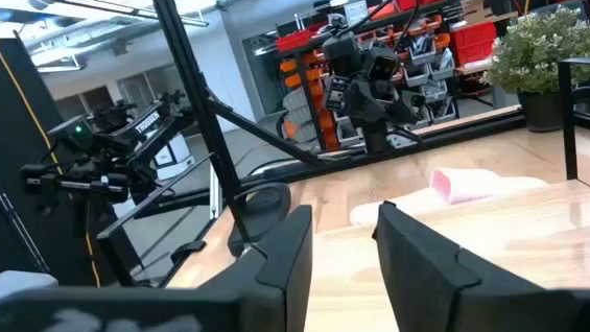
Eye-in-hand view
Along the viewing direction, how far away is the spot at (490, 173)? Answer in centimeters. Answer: Roughly 44.0 cm.
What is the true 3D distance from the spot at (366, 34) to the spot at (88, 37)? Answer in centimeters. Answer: Roughly 384.6 cm.
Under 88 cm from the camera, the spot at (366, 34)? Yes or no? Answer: No.
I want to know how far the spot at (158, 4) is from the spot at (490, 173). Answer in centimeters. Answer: Roughly 69.2 cm.
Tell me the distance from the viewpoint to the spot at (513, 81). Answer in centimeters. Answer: Roughly 58.1 cm.
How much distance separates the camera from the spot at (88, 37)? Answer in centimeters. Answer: Roughly 434.2 cm.
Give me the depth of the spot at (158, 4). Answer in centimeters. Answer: Roughly 69.9 cm.
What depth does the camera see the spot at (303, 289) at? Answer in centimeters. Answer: Roughly 8.0 cm.
